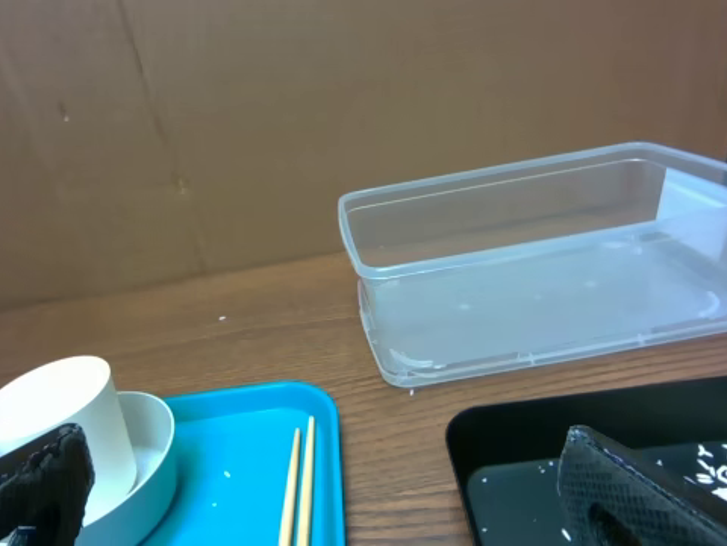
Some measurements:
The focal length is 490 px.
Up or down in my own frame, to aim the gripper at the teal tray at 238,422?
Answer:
Down.
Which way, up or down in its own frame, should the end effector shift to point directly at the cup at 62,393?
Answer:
Down.
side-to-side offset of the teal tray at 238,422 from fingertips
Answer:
Left by 2.6 inches.
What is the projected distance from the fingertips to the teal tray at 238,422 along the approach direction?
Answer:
8.6 inches.
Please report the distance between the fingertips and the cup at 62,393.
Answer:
9.9 inches.
